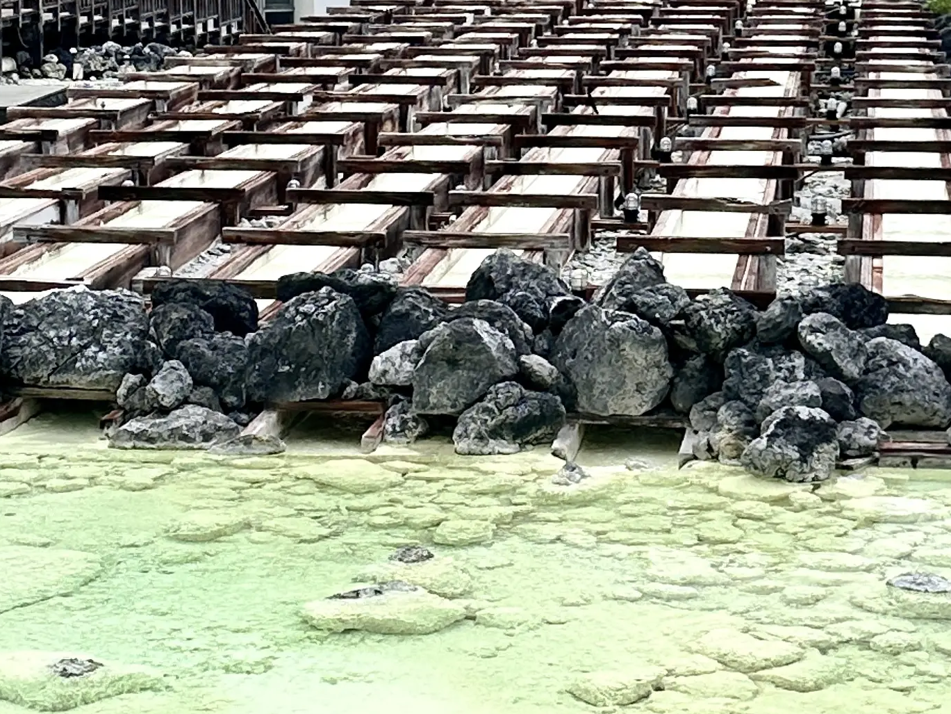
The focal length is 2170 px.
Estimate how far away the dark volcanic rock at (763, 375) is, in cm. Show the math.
Opposite edges: (724, 378), (805, 378)
Physical size ~ 30.3 cm
Apparent size = 805 - 724 = 81 px
Distance = focal length * physical size / apparent size = 2170 * 30.3 / 81 = 811.7 cm
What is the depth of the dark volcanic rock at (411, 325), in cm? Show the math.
Opposite edges: (373, 351), (446, 304)
Physical size ~ 34.1 cm
Apparent size = sqrt((446 - 373)**2 + (351 - 304)**2) = 87 px
Distance = focal length * physical size / apparent size = 2170 * 34.1 / 87 = 850.5 cm
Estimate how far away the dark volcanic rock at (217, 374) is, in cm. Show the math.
Opposite edges: (225, 332), (225, 410)
Physical size ~ 30.6 cm
Apparent size = 410 - 332 = 78 px
Distance = focal length * physical size / apparent size = 2170 * 30.6 / 78 = 851.3 cm
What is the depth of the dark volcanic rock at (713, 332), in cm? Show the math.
Opposite edges: (688, 351), (742, 298)
Physical size ~ 28.7 cm
Apparent size = sqrt((742 - 688)**2 + (351 - 298)**2) = 76 px
Distance = focal length * physical size / apparent size = 2170 * 28.7 / 76 = 819.5 cm
